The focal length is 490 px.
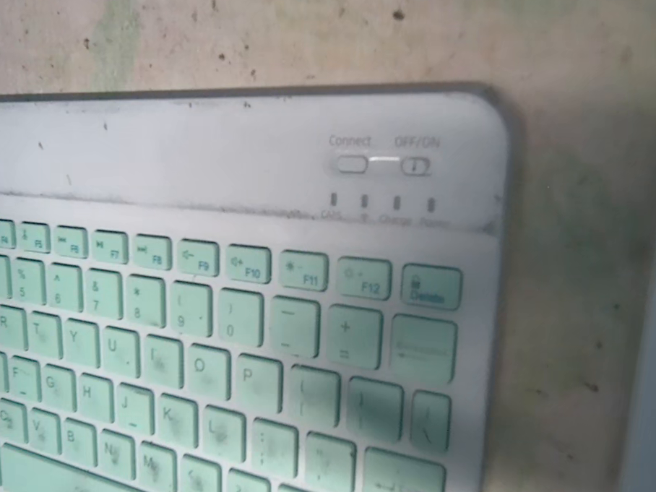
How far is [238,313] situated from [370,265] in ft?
0.14

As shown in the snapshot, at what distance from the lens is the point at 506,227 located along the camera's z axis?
0.368 ft

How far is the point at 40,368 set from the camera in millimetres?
180

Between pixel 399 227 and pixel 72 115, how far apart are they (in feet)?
0.36

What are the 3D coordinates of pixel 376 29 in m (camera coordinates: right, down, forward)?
(0.012, -0.048, 0.119)

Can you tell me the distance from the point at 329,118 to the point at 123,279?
0.279 ft

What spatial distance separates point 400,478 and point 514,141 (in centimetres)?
8.5

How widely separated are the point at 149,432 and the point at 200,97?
102 millimetres

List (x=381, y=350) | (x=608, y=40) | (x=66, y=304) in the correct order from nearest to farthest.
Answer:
1. (x=608, y=40)
2. (x=381, y=350)
3. (x=66, y=304)

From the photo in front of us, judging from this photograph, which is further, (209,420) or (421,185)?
(209,420)

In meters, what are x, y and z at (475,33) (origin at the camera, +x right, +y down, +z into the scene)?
(0.033, -0.044, 0.110)

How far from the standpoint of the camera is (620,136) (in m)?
0.10

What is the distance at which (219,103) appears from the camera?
0.449 ft

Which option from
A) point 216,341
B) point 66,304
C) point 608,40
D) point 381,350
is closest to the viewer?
point 608,40

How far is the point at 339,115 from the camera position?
0.404ft

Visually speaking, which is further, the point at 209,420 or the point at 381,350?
the point at 209,420

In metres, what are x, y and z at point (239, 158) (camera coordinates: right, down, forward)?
(-0.024, -0.022, 0.137)

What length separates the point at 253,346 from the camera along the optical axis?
0.14 m

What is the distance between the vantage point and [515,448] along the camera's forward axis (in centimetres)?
11.7

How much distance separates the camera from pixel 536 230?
11.0 cm

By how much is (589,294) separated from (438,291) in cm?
3.3

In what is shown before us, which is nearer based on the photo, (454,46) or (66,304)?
(454,46)

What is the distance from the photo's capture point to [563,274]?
108mm
